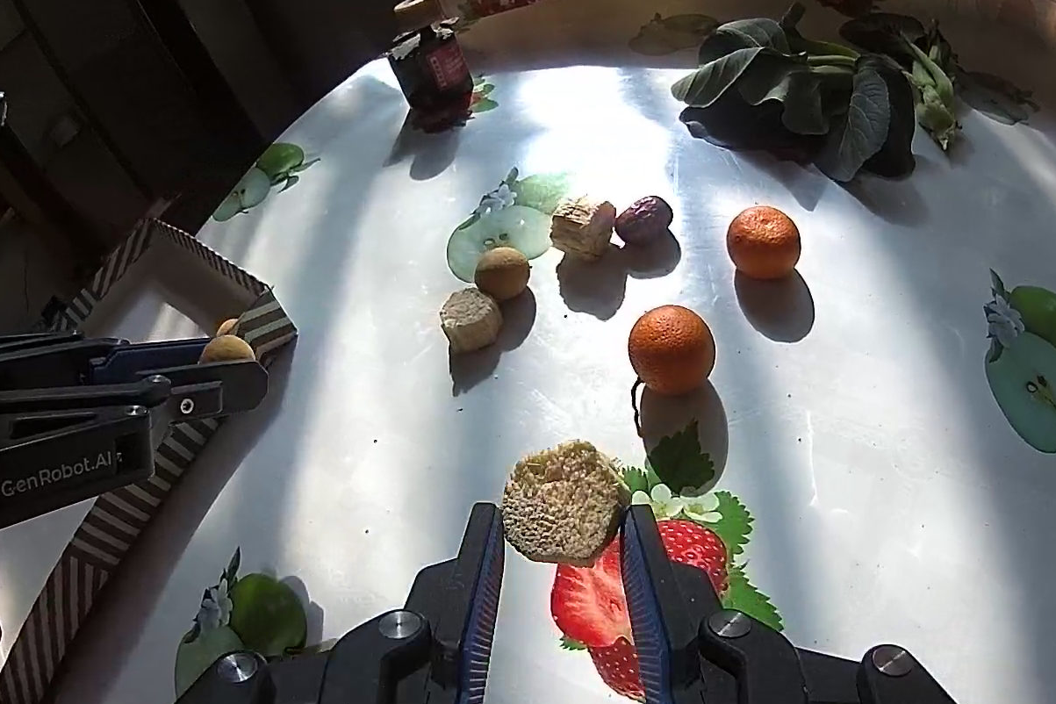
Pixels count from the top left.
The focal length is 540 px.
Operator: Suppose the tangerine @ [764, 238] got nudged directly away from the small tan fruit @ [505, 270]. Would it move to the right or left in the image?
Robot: right
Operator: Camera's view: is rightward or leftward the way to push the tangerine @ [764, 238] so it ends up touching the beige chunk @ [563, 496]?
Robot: leftward
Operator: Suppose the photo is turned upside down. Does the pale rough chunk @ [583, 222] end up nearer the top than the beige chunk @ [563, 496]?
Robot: no
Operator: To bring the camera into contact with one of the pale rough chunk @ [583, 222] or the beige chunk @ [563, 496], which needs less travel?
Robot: the beige chunk
